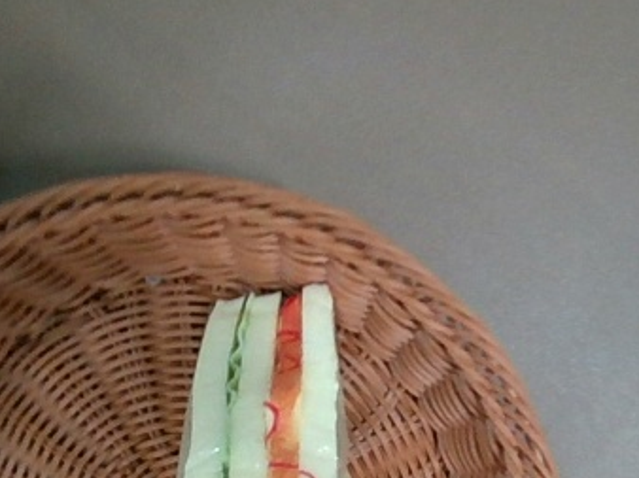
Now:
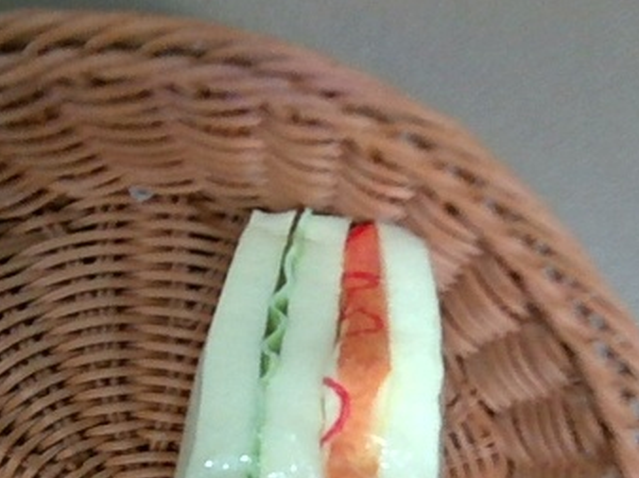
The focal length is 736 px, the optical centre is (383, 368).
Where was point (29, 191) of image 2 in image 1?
[79, 289]
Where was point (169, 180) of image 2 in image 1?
[170, 269]
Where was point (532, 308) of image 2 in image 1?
[416, 322]
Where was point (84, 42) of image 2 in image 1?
[107, 196]
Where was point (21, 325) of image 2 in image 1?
[83, 380]
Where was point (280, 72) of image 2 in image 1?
[231, 197]
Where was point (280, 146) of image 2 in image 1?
[239, 240]
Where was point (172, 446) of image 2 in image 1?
hidden
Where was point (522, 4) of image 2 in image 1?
[396, 114]
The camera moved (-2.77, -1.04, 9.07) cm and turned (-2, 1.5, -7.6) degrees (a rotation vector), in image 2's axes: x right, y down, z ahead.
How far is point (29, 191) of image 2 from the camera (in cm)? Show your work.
Same point in image 1: (79, 289)
Lens distortion: small
Corrected for the turn = (79, 289) rotated by (2, -1.5, 7.6) degrees = (70, 220)
Disparity in x = 70 - 29 = 41 px
Pixels from centre = 70 - 383 = -313 px
Depth = (focal length * move right - pixels from centre * move ahead) / disparity = (736 * (-2.77) - (-313) * 9.07) / 41 = (-2038.72 - (-2838.91)) / 41 = 800.19 / 41 = 19.5 cm
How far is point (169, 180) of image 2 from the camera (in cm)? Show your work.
Same point in image 1: (170, 269)
Lens distortion: small
Corrected for the turn = (170, 269) rotated by (2, -1.5, 7.6) degrees = (165, 213)
Disparity in y = 213 - 180 = 33 px
Pixels from centre = 213 - 368 = -155 px
Depth = (focal length * move down - pixels from centre * move ahead) / disparity = (736 * (-1.04) - (-155) * 9.07) / 33 = (-765.44 - (-1405.85)) / 33 = 640.41 / 33 = 19.4 cm
